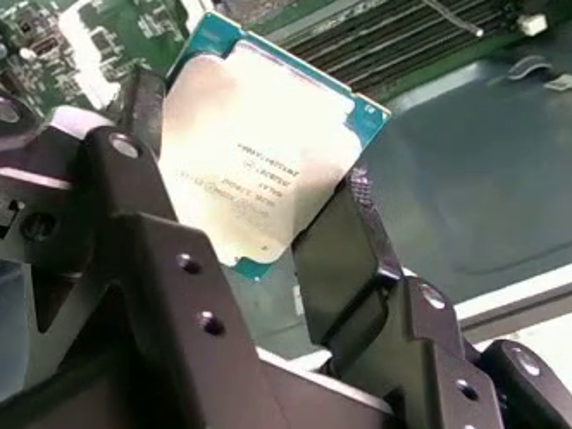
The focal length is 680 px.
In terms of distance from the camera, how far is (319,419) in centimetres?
8.6

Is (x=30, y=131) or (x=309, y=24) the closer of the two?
(x=30, y=131)

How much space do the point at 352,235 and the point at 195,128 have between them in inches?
1.53

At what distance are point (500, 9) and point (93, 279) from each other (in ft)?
0.911

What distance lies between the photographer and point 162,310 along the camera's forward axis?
0.248 feet

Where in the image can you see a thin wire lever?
(440, 7)

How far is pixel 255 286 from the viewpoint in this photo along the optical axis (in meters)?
0.282

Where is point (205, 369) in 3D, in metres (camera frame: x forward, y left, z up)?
(0.071, 0.008, -0.016)

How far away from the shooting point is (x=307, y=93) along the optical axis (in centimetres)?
14.1

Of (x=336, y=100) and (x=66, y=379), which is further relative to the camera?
(x=336, y=100)

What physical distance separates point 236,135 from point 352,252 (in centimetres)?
3.4

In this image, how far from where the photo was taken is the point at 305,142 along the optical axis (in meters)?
0.146

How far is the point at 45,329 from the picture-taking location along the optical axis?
9.9 centimetres

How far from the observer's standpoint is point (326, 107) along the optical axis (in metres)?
0.143

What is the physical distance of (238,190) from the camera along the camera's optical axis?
149mm

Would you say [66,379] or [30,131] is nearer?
[66,379]

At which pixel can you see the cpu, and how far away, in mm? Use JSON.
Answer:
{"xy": [267, 157], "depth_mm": 146}

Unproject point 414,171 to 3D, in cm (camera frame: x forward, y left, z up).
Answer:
(29.9, -5.3, 1.8)
